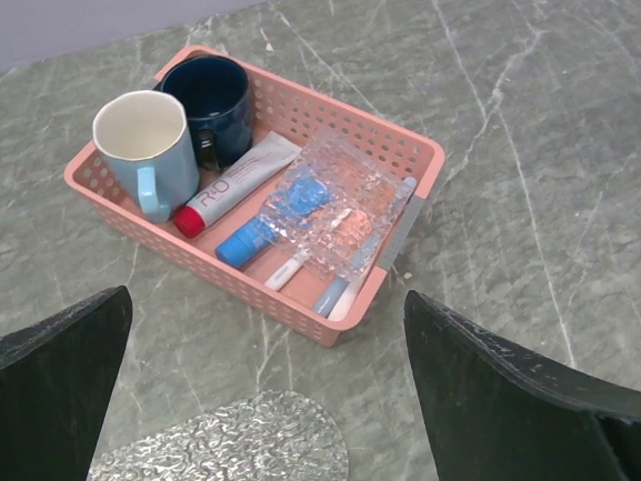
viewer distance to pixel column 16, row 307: 439mm
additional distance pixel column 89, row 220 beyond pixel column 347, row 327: 125mm
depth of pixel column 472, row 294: 477mm
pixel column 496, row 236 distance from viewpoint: 510mm
